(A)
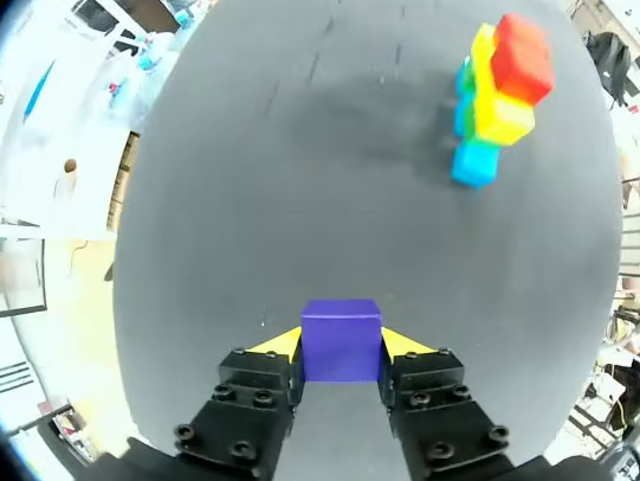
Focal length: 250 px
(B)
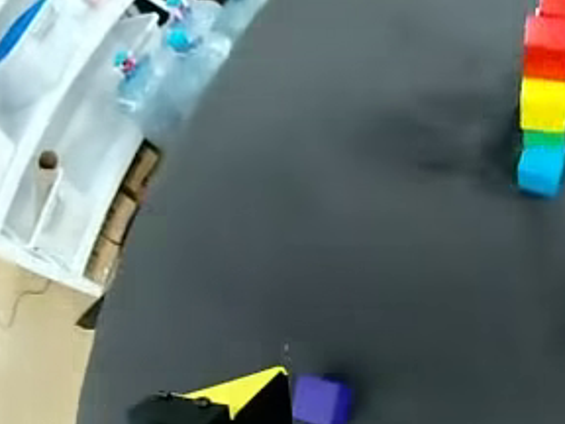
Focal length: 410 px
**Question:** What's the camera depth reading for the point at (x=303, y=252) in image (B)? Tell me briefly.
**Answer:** Somewhere near 33.1 cm.

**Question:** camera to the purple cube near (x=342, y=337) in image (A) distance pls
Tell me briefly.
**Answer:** 8.6 cm from the camera.

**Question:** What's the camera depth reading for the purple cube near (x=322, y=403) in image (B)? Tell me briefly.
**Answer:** Roughly 24.7 cm from the viewpoint.

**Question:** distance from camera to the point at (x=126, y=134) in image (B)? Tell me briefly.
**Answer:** 162.0 cm.

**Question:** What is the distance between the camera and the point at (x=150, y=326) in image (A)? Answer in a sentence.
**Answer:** It's about 23.8 cm away.

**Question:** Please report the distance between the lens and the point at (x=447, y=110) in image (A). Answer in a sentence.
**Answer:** The depth is 19.3 cm.

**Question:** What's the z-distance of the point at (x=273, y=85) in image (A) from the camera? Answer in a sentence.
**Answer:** The point at (x=273, y=85) in image (A) sits about 21.9 cm away.

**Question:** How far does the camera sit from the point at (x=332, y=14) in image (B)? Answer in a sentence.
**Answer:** It's about 44.8 cm away.

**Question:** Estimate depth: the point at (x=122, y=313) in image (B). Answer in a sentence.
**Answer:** It's 40.3 cm away.

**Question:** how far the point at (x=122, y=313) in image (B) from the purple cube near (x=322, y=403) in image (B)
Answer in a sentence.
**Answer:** My estimate is 24.9 cm.

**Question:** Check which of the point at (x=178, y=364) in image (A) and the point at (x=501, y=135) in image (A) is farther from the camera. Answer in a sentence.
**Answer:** I'd go with the point at (x=178, y=364) in image (A).

